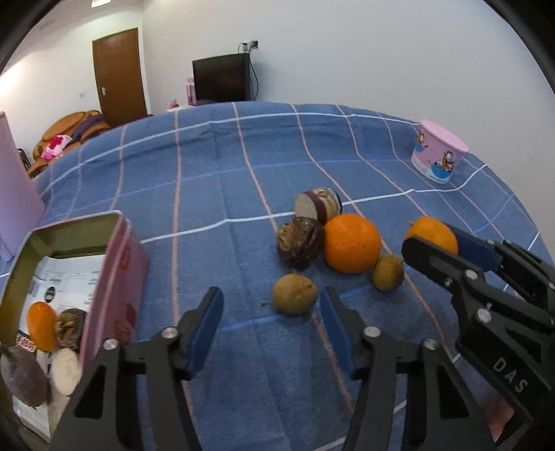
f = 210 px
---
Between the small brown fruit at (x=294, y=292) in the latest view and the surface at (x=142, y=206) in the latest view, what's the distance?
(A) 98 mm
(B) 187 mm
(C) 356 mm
B
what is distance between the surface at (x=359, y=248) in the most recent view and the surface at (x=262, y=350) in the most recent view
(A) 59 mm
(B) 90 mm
B
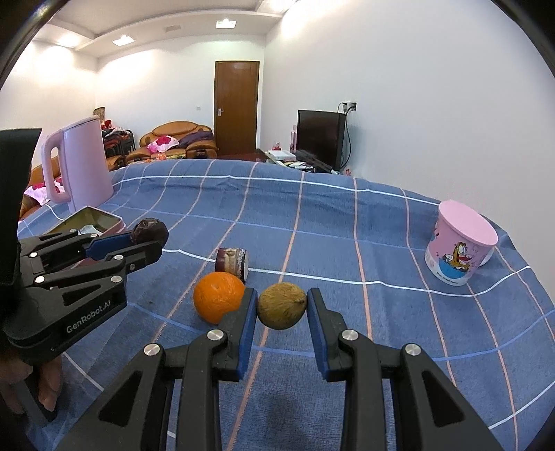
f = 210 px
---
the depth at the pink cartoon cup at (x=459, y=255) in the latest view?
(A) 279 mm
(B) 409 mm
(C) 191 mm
C
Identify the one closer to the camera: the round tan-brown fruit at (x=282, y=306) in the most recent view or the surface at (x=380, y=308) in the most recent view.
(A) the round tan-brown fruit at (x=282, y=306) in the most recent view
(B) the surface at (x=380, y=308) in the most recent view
A
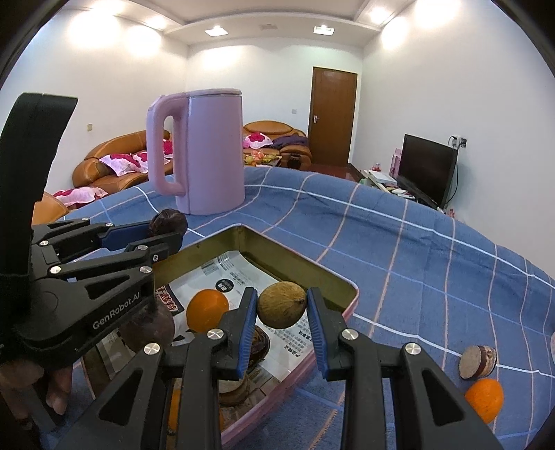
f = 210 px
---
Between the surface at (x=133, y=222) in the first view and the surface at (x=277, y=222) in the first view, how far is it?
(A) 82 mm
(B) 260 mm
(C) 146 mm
C
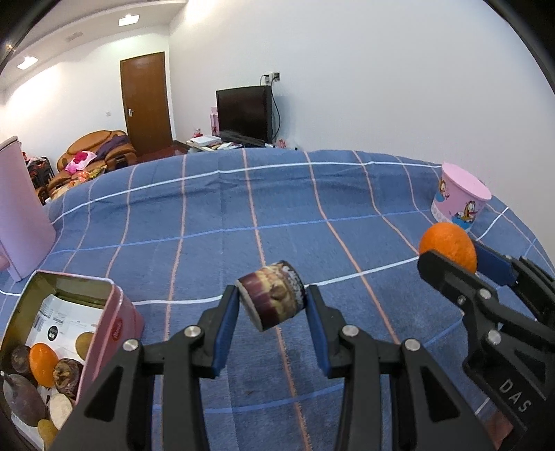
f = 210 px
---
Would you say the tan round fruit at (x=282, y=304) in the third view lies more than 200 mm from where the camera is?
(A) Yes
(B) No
B
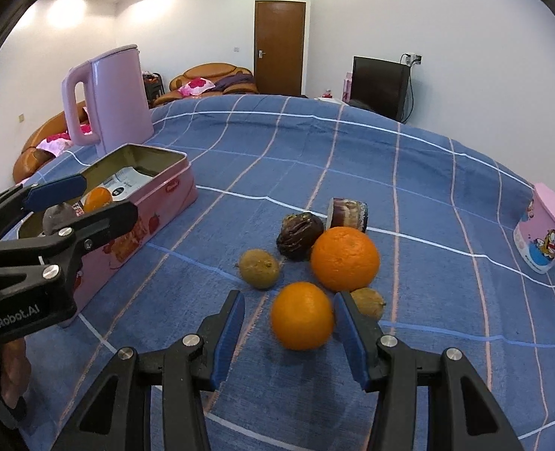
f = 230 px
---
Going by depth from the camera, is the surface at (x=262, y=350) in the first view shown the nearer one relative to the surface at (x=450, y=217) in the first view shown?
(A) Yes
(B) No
A
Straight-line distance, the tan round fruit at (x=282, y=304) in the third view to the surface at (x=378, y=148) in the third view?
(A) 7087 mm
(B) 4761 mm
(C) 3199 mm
C
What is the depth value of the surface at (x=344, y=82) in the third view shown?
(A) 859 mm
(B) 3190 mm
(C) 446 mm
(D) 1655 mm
B
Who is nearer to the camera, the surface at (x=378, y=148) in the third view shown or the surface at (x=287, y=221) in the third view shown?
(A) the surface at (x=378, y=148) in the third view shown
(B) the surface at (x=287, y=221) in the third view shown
B
